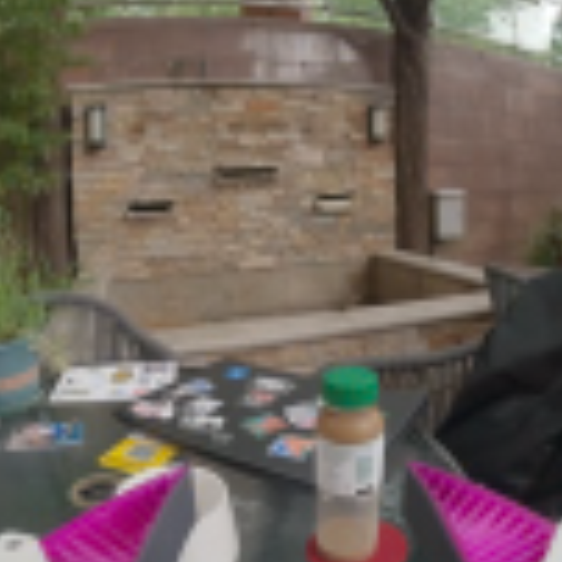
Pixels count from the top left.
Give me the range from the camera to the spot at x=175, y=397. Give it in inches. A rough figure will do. The range from the camera to the spot at x=175, y=397 is 23 in.
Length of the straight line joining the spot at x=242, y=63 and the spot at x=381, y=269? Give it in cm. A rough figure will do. Taking depth into account, the spot at x=242, y=63 and the spot at x=381, y=269 are 186 cm apart.
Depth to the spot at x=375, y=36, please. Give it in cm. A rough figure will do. The spot at x=375, y=36 appears at a camera distance of 364 cm.
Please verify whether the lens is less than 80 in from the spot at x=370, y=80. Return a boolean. false
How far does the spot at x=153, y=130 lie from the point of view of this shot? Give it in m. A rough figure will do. Along the camera's viewing axis, the spot at x=153, y=130 is 3.12 m out.
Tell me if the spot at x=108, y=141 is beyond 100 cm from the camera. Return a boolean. true
